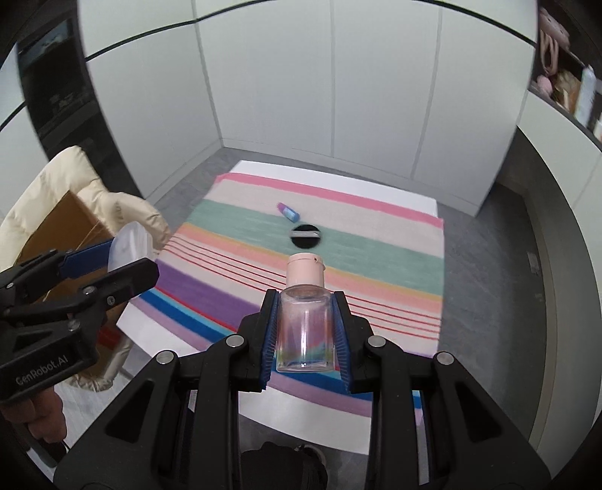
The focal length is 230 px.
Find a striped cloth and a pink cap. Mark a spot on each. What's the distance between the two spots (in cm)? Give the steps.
Striped cloth: pixel (381, 252), depth ~ 41.1 cm
Pink cap: pixel (304, 267), depth ~ 11.6 cm
Gap across the image ~ 14.6 cm
Depth gap = 41.1 - 11.6 = 29.5 cm
Distance = sqrt(gap across the image**2 + depth gap**2) = sqrt(14.6**2 + 29.5**2) = 32.9 cm
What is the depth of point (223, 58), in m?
1.04
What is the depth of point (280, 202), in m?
0.49
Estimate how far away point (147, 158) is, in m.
1.10
